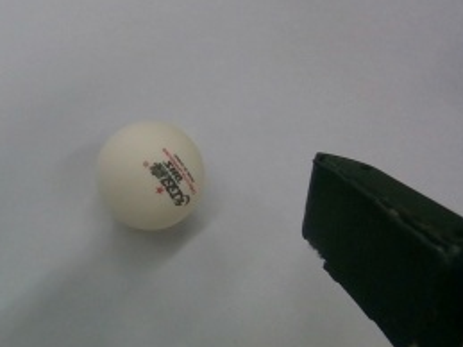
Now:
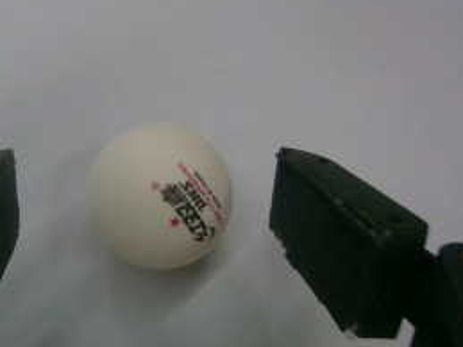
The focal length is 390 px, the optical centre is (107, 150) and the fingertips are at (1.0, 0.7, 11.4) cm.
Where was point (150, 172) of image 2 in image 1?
[141, 155]
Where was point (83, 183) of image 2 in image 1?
[86, 176]
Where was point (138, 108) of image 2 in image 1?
[134, 112]
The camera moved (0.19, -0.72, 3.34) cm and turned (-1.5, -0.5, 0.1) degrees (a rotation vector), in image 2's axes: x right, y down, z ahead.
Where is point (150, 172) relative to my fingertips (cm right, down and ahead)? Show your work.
Match in image 1: (141, 155)
Lens distortion: small
With the camera's turn undone = (141, 155) rotated by (1.5, 0.5, -0.1) degrees = (144, 145)
Parallax in y = 145 - 172 = -27 px
Pixels from centre = 145 - 150 = -5 px
Depth = (focal length · move down - pixels from centre · move ahead) / parallax = (390 · (-0.72) - (-5) · 3.34) / (-27) = (-280.8 - (-16.7)) / (-27) = -264.1 / (-27) = 9.8 cm
Right of the camera = (x - centre x) · depth / focal length = (150 - 107) · 9.8 / 390 = 1.1 cm
Down from the camera = (y - centre y) · depth / focal length = (172 - 150) · 9.8 / 390 = 0.6 cm
Offset = (right, down, depth) - fingertips = (1.1, 0.6, 9.8) - (1.0, 0.7, 11.4) = (0.1, -0.1, -1.6) cm
Between the fingers? yes
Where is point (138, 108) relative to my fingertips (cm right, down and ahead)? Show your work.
Match in image 1: (134, 112)
Lens distortion: small
With the camera's turn undone = (134, 112) rotated by (1.5, 0.5, -0.1) degrees = (137, 102)
Parallax in y = 102 - 108 = -6 px, too small to triangulate
Depth by eye ≈ 15.4 cm
Right of the camera = (x - centre x) · depth / focal length = (138 - 107) · 15.4 / 390 = 1.2 cm
Down from the camera = (y - centre y) · depth / focal length = (108 - 150) · 15.4 / 390 = -1.7 cm
Offset = (right, down, depth) - fingertips = (1.2, -1.7, 15.4) - (1.0, 0.7, 11.4) = (0.2, -2.4, 4.0) cm
Between the fingers? no
